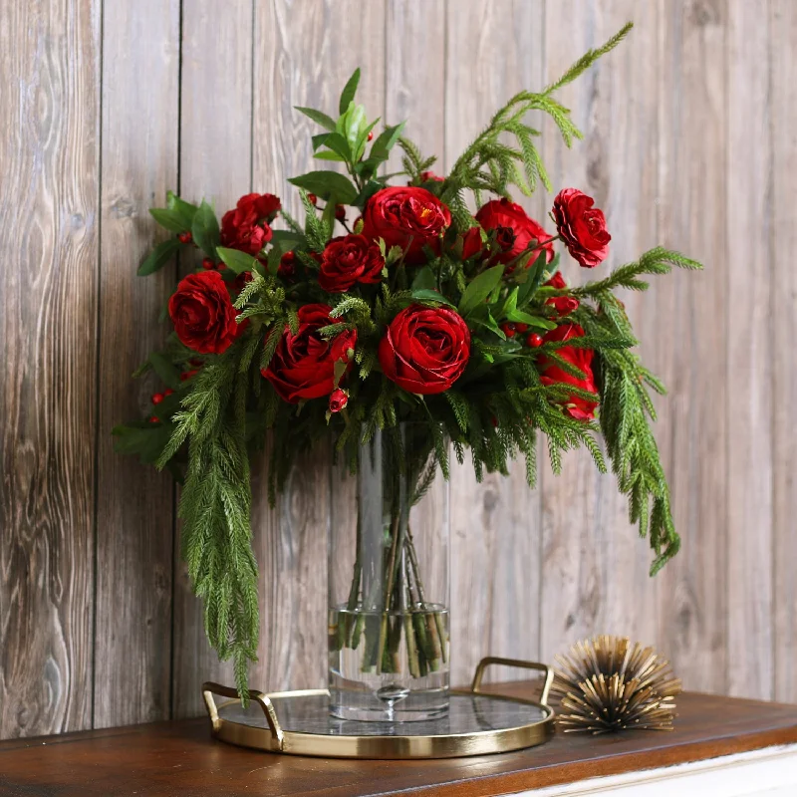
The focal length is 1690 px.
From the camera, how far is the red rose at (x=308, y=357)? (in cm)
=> That's 160.7 cm.
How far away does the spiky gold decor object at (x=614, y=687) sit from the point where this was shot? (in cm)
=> That's 172.5 cm.
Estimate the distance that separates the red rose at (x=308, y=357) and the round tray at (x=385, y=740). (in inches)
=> It comes to 14.5 in.
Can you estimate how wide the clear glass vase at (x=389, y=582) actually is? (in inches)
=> Around 4.7 in across.
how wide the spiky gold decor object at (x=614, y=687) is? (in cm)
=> It's about 13.1 cm across.
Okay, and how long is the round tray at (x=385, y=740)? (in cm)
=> It's 33.1 cm long.
